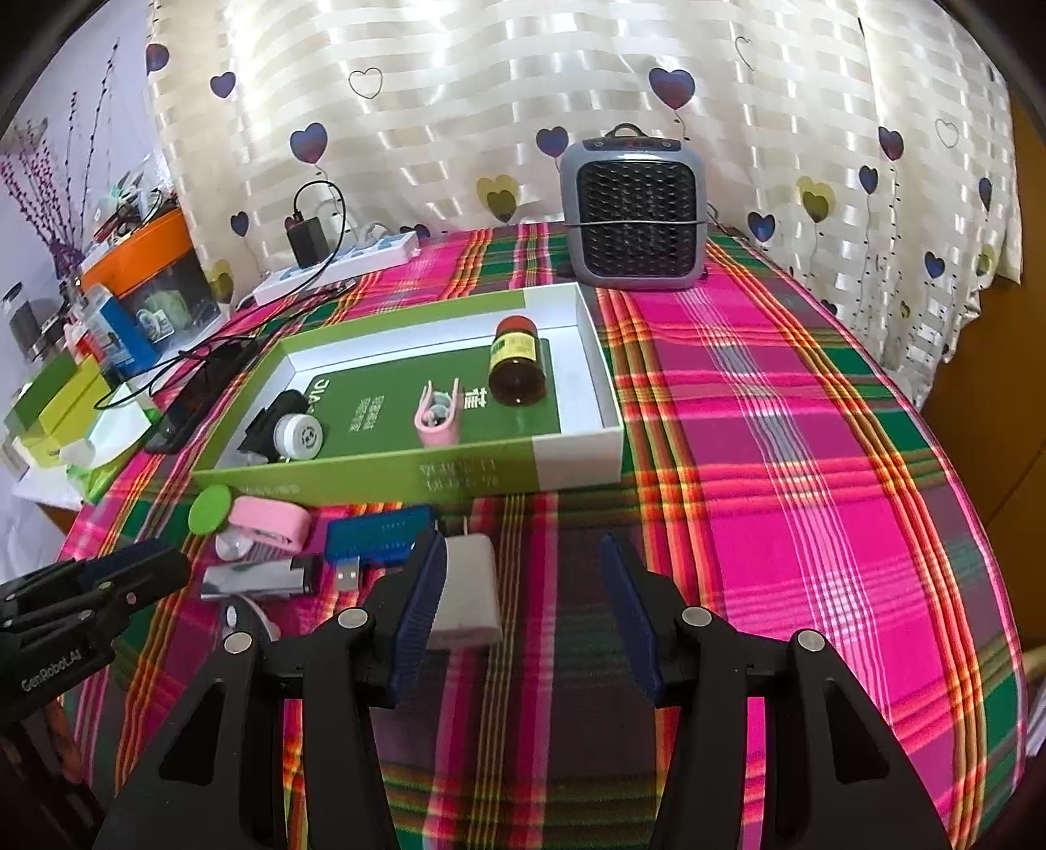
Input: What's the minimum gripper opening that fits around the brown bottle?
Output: Probably around 2.7 centimetres.
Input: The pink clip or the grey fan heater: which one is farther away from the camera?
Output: The grey fan heater is deeper.
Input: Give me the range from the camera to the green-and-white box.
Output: Close to 17.4 centimetres.
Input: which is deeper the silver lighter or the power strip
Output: It would be the power strip.
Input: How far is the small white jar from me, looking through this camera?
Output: 20.5 centimetres or so.
